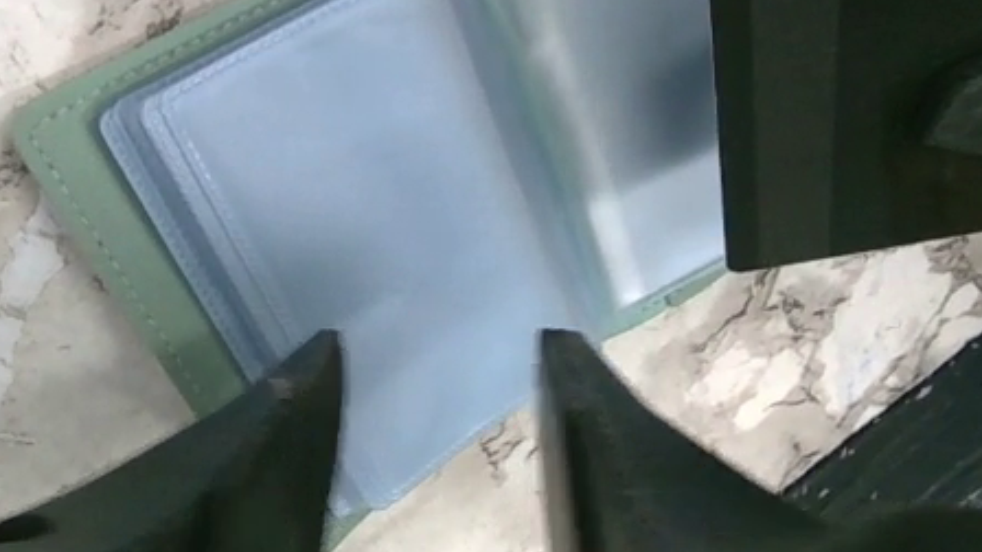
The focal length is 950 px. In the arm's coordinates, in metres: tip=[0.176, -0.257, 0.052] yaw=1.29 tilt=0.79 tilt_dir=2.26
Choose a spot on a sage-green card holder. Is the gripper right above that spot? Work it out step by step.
Sage-green card holder: pixel (391, 158)
Where the gripper would land: (358, 294)
Gap right in the picture ~ 0.008 m
Gap up in the picture ~ 0.024 m
Picture right, in the arm's axes = (cos(yaw), sin(yaw)) = (cos(1.29), sin(1.29)) = (0.277, 0.961)
Picture up, in the arm's axes = (-sin(yaw), cos(yaw)) = (-0.961, 0.277)
Move = gap right * picture right + gap up * picture up = 0.008 * (0.277, 0.961) + 0.024 * (-0.961, 0.277) = (-0.021, 0.014) m
Goal = tip + move = (0.176, -0.257) + (-0.021, 0.014) = (0.155, -0.243) m
Distance to move = sqrt((-0.021)**2 + 0.014**2) = 0.025 m
Lined up (within 0.02 m)? 0.025 >= 0.02, so no
